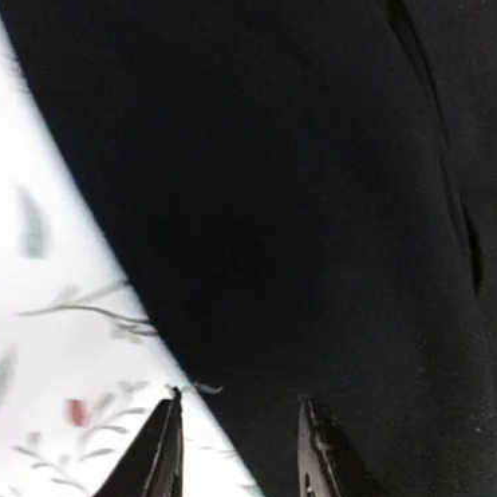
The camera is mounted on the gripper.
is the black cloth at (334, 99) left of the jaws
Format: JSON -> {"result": false}
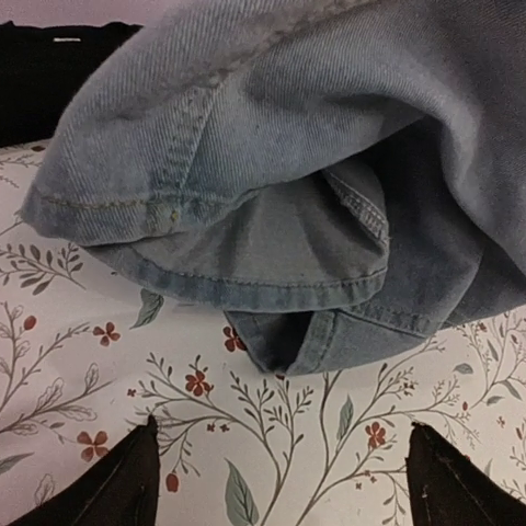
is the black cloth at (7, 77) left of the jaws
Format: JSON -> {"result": true}
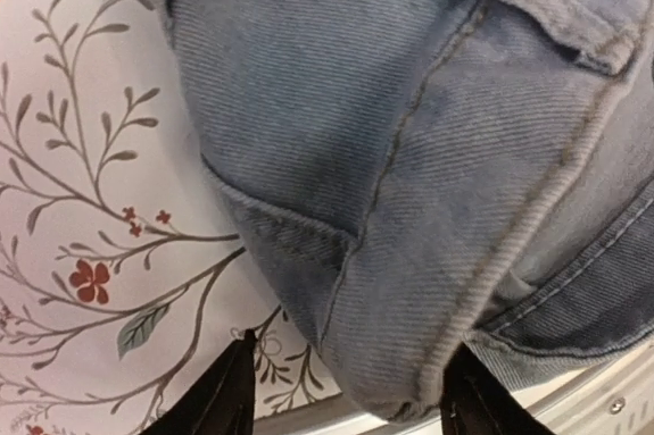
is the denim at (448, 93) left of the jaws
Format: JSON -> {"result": false}
